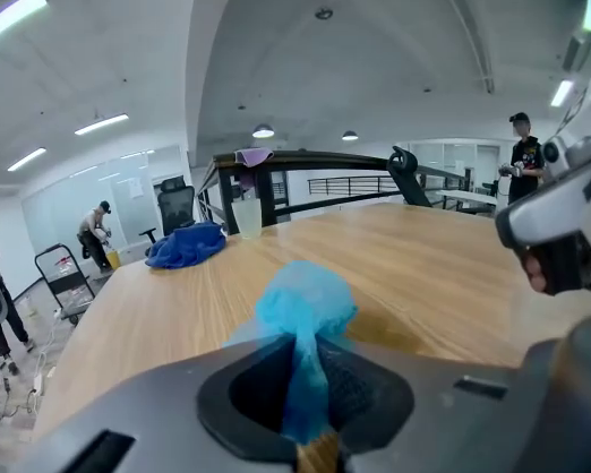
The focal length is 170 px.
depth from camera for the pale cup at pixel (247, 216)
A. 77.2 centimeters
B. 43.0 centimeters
B
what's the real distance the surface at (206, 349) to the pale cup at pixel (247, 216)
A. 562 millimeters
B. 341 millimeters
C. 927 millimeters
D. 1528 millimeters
B
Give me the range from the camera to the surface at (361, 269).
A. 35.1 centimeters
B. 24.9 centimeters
B
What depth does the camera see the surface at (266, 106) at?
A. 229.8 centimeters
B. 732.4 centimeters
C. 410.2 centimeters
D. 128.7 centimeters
C
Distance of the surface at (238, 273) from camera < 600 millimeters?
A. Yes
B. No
A
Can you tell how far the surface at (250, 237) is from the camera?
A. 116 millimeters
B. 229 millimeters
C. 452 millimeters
C
